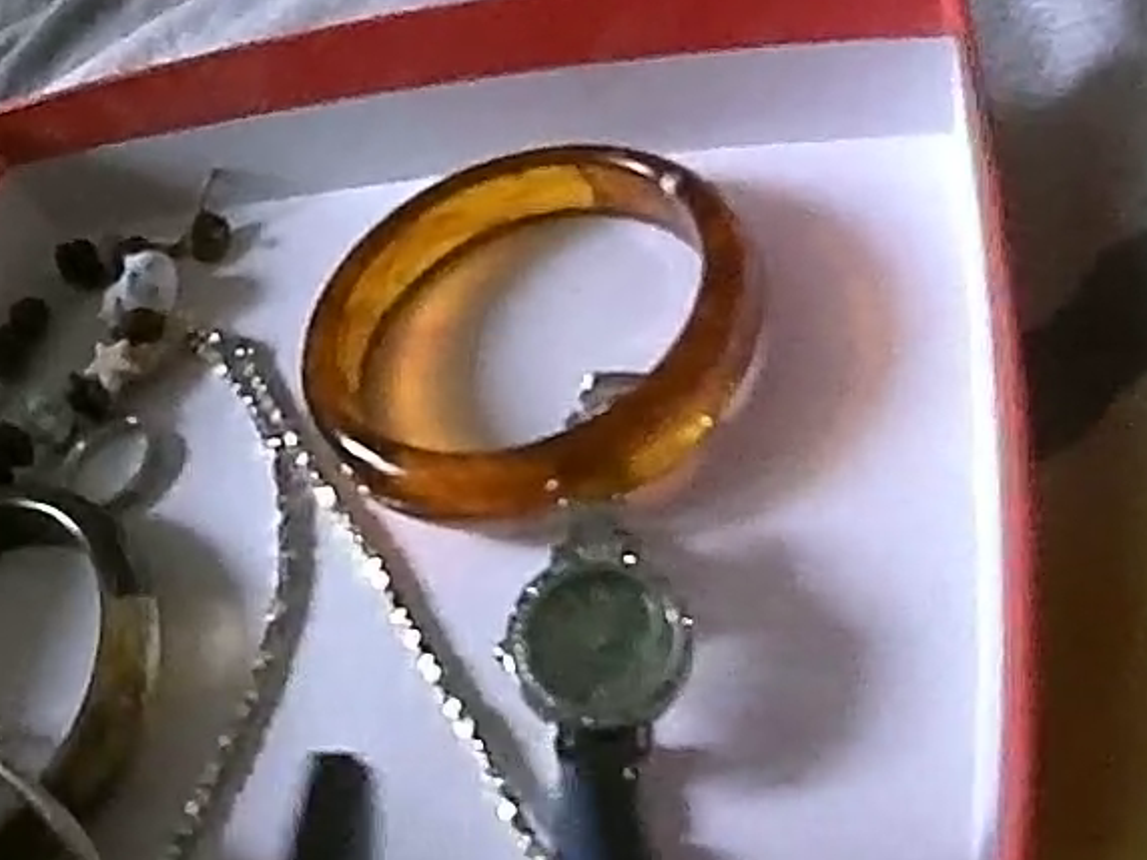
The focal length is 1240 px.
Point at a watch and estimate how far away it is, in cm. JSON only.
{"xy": [600, 640], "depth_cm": 15.0}
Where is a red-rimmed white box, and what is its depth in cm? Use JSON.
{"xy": [845, 550], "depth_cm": 16.2}
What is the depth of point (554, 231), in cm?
21.4
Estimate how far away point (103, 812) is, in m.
0.177
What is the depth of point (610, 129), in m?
0.215
